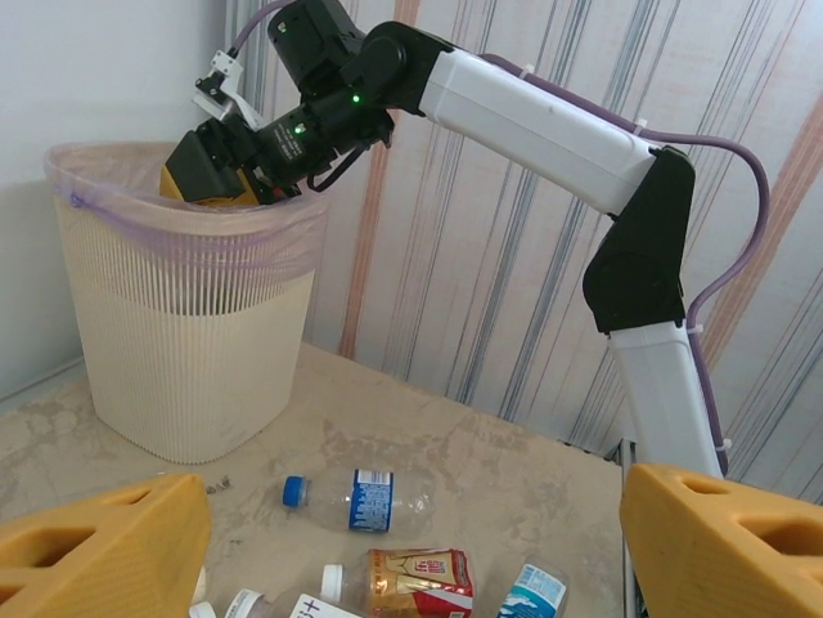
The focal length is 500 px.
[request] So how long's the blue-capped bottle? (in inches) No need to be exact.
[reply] 6
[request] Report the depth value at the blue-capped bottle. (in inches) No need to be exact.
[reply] 20
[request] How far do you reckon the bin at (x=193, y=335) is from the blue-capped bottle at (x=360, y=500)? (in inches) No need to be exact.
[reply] 9
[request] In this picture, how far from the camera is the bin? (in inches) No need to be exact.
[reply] 19
